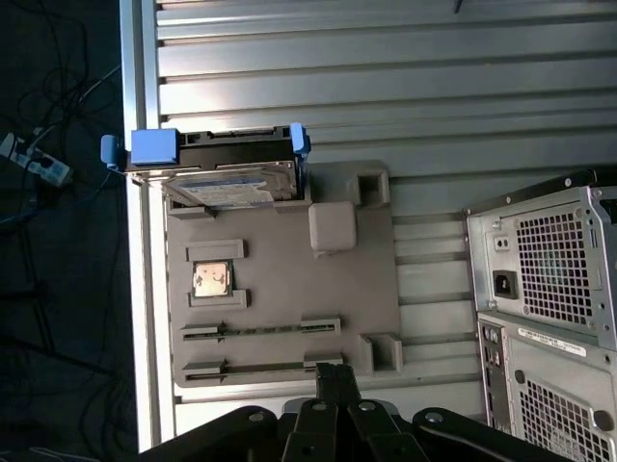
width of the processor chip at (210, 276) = 3.4 centimeters
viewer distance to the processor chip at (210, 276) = 35.6 centimeters
